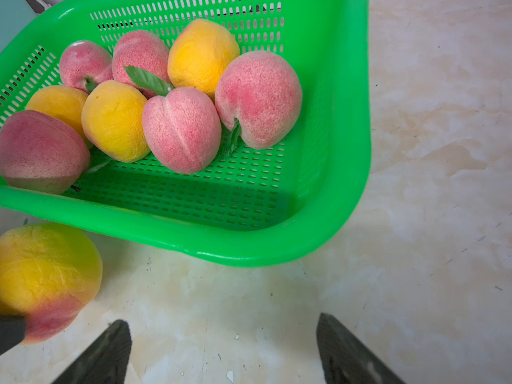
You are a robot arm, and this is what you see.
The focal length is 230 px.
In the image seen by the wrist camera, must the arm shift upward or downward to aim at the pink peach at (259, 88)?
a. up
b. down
a. up

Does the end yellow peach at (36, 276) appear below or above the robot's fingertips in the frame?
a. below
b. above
b. above

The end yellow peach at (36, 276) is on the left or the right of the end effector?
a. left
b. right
a. left

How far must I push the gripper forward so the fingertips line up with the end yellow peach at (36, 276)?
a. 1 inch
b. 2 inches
b. 2 inches

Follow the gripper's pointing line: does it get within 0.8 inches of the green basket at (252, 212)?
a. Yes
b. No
b. No

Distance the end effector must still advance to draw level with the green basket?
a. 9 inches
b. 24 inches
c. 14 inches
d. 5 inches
d. 5 inches

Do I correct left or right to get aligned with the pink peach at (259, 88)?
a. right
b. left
a. right

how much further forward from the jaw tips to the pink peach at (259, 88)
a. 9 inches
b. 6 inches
b. 6 inches

